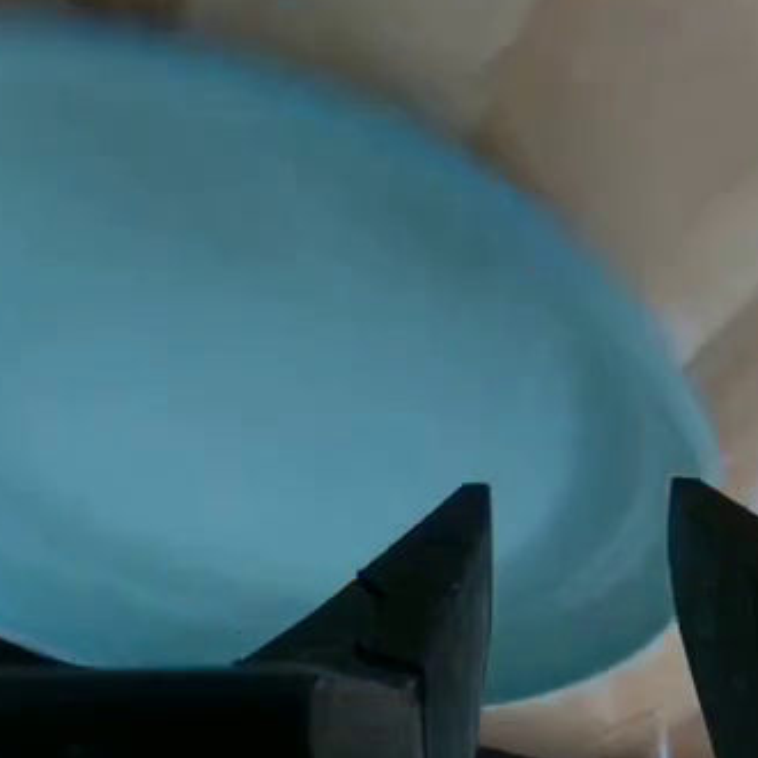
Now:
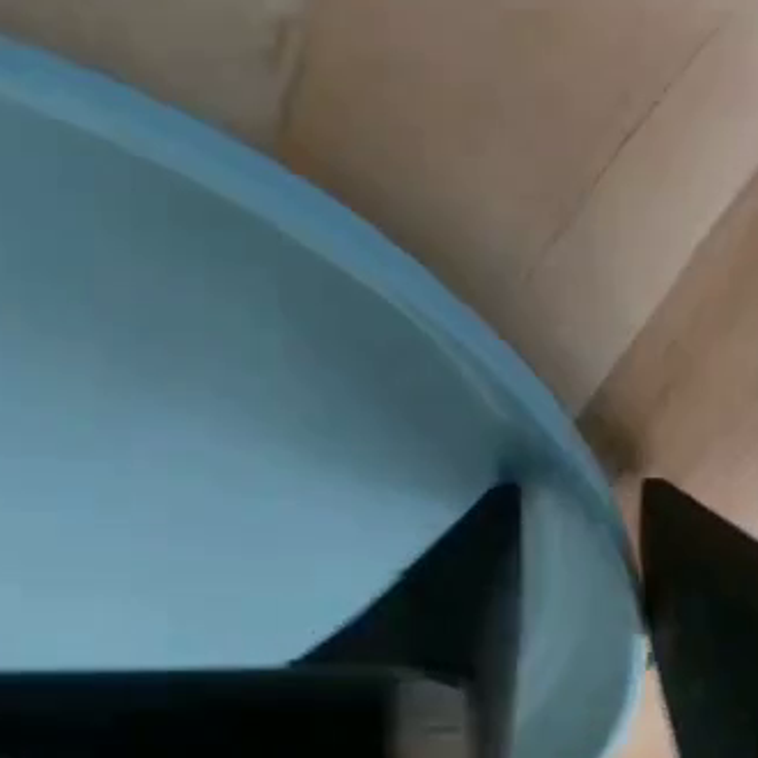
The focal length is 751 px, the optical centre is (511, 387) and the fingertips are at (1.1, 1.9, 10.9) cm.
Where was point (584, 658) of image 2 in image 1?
[646, 573]
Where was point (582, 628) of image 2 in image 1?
[651, 550]
